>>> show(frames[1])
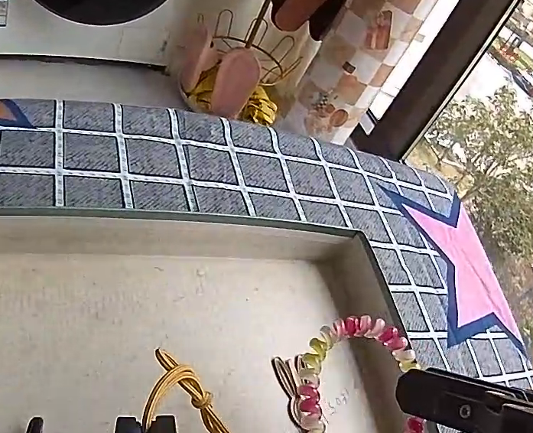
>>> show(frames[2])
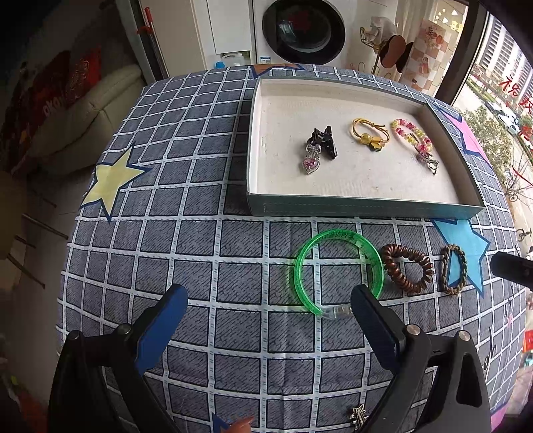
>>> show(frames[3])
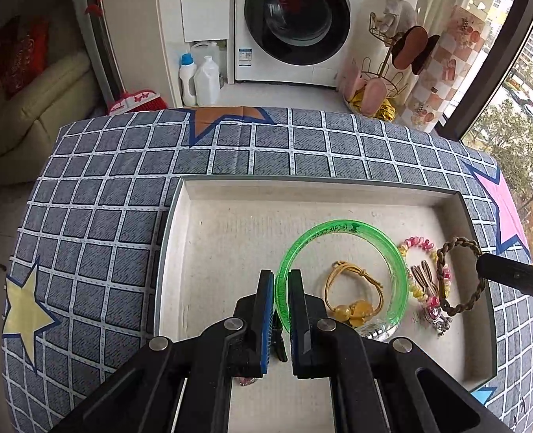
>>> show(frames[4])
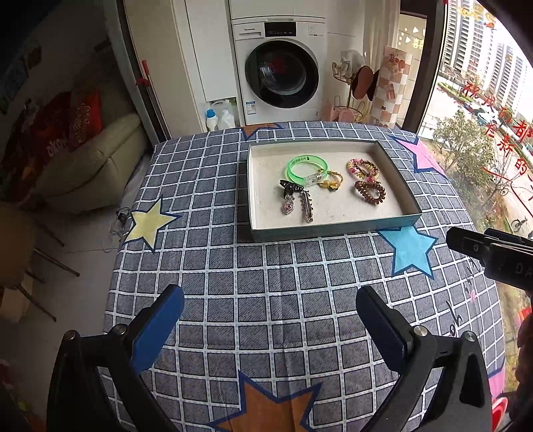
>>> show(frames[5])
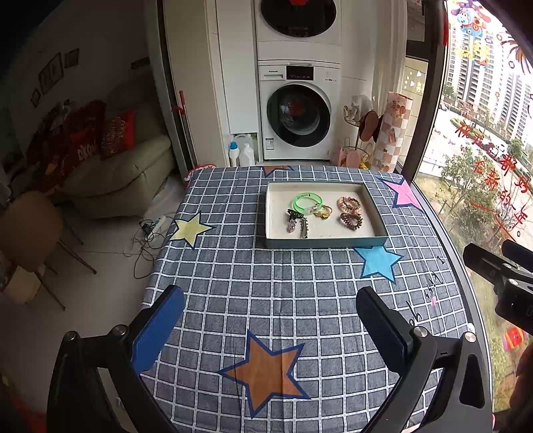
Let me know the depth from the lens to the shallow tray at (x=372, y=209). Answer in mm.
502 mm

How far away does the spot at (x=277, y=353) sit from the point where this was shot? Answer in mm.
308 mm

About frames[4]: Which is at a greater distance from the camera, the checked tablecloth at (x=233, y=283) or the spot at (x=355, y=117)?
the spot at (x=355, y=117)

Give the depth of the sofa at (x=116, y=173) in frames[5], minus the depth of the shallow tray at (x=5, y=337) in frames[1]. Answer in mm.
769 mm

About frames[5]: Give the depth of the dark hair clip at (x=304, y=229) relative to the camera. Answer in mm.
482 mm

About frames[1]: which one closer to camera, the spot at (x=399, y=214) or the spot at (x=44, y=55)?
the spot at (x=399, y=214)

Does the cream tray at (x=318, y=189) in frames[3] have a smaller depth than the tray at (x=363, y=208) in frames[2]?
no

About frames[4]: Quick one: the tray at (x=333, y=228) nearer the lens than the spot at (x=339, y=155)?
yes

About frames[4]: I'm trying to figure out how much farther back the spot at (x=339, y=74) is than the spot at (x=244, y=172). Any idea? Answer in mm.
622 mm

